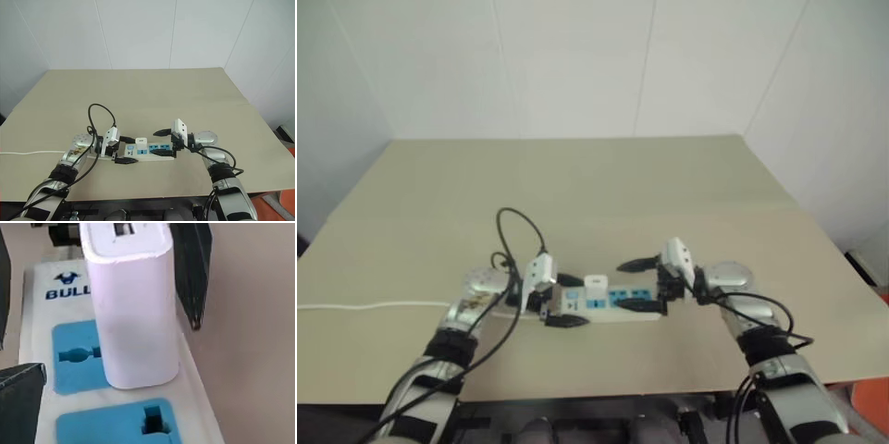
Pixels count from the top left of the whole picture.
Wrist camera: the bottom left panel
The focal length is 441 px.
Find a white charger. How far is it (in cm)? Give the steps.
Location: (128, 289)
Edges: (92, 297), (174, 283)
Span in pixels = √((174 - 92)² + (297 - 283)²) = 83 px
Physical span ≈ 2.3 cm
Distance = focal length · physical span / span in pixels = 441 · 2.3 / 83 = 12.2 cm
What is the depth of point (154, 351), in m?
0.13
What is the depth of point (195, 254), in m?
0.17
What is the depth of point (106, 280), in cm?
11.6
